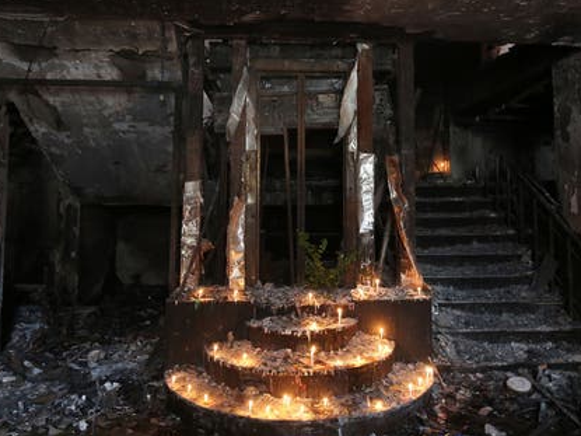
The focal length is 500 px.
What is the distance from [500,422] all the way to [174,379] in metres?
3.17

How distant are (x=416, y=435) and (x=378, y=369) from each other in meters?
0.65

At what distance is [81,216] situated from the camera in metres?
9.22

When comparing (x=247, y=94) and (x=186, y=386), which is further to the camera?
(x=247, y=94)

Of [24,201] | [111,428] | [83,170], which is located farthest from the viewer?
[24,201]

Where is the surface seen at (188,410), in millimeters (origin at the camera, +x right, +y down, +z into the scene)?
(-906, 1700, 4754)

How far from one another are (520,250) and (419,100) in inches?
219

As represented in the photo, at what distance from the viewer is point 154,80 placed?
659 cm

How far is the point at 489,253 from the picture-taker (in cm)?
770

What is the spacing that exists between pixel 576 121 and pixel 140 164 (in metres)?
6.41

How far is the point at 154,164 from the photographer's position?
807cm

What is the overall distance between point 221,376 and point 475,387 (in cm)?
283

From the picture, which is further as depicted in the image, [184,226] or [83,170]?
[83,170]

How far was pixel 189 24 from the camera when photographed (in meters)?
5.76

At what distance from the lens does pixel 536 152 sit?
12358 millimetres

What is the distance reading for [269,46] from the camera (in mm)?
6473

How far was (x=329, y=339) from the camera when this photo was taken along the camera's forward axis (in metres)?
5.07

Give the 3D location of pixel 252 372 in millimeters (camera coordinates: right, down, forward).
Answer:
(-337, 1387, 4769)

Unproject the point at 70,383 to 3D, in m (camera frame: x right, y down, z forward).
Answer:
(-2.44, 1.82, 5.96)

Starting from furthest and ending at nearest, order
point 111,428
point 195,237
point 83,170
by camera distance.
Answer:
point 83,170 > point 195,237 > point 111,428

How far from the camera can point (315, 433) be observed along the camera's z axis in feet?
14.5

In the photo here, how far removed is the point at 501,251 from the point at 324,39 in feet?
14.1

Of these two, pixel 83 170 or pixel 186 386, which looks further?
pixel 83 170
